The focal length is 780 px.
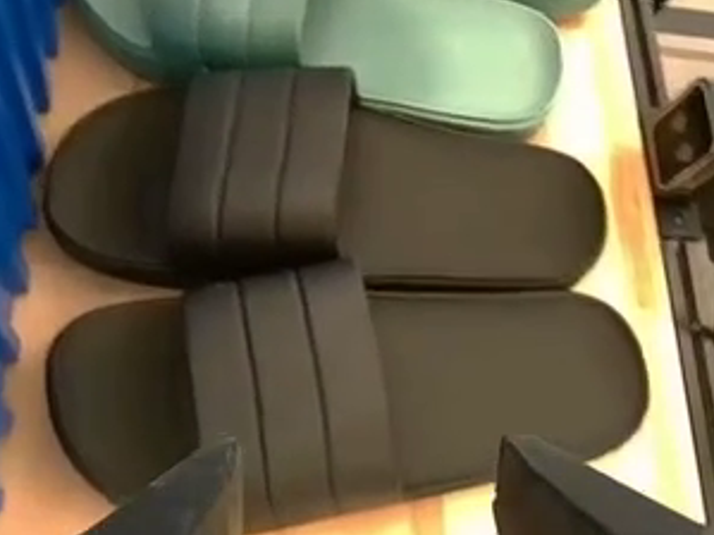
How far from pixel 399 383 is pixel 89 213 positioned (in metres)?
0.15

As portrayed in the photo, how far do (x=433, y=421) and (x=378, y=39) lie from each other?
197 mm

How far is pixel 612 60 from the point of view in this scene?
1.505ft

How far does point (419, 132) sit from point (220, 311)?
145 mm

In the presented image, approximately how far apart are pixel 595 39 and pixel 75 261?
31.4 centimetres

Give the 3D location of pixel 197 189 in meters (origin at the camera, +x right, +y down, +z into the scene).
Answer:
(-0.066, -0.032, 0.318)

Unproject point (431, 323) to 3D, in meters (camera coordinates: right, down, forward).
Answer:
(0.032, 0.025, 0.340)

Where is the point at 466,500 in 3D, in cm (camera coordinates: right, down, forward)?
(4.8, 10.3, 33.8)

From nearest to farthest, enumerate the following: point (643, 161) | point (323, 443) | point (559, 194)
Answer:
point (323, 443) → point (559, 194) → point (643, 161)

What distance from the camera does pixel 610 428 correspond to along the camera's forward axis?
1.115ft

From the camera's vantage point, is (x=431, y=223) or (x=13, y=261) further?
(x=431, y=223)

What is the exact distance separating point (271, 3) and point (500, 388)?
199 mm

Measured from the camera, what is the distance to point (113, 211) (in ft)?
1.10

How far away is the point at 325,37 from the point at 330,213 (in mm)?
121

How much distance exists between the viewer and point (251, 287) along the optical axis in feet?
0.99

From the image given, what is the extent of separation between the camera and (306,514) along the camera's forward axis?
11.33 inches

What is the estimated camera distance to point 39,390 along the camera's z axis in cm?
31.5

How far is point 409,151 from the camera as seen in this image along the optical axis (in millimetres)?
379

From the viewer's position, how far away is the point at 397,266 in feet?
1.15

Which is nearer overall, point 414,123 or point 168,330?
point 168,330

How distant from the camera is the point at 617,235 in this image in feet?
1.35

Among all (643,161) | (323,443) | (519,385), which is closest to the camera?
(323,443)

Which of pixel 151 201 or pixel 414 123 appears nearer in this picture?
pixel 151 201
